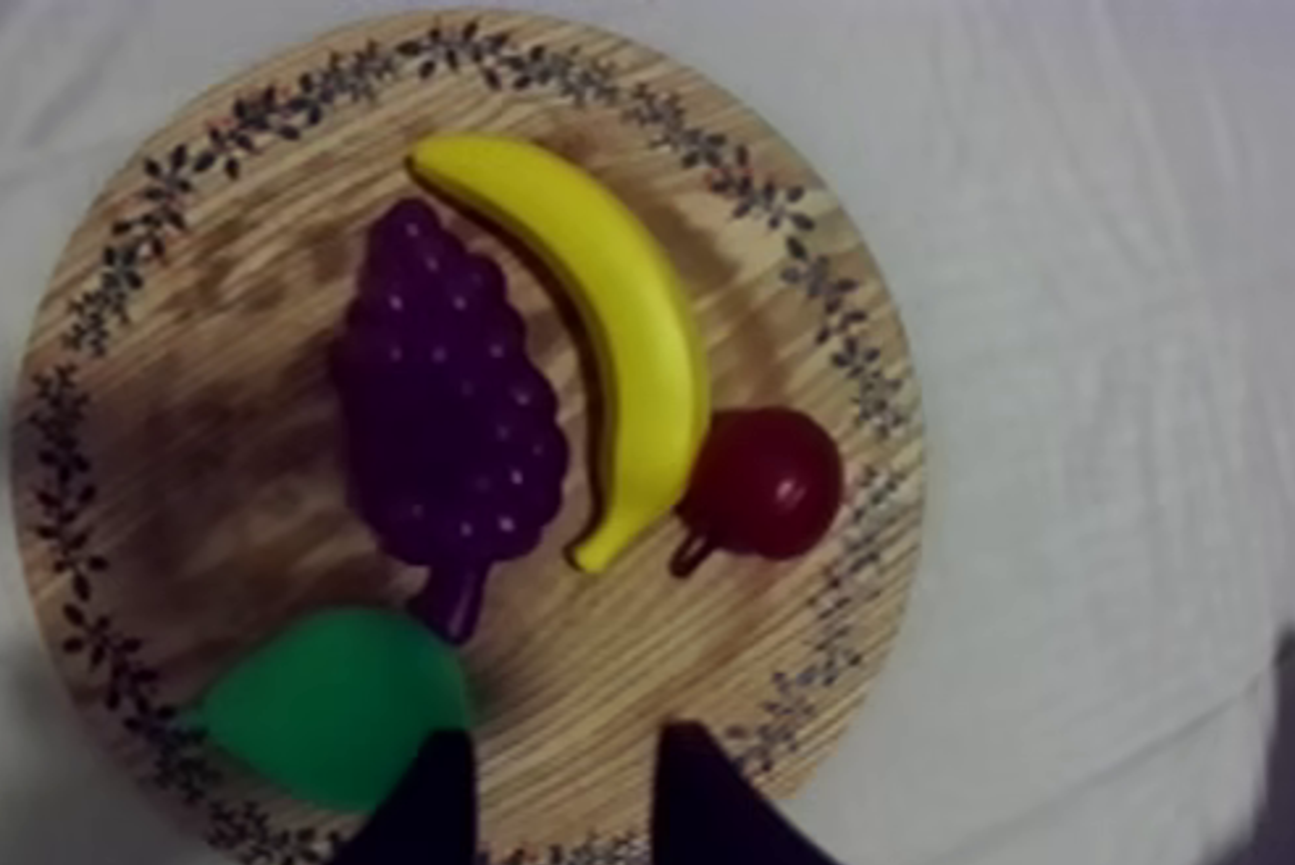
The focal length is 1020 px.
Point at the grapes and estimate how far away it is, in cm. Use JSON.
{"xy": [447, 406], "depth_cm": 30.5}
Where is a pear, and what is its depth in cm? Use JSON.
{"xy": [332, 708], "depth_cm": 30.4}
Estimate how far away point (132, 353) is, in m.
0.341
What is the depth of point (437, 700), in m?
0.309
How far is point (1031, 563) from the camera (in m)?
0.371
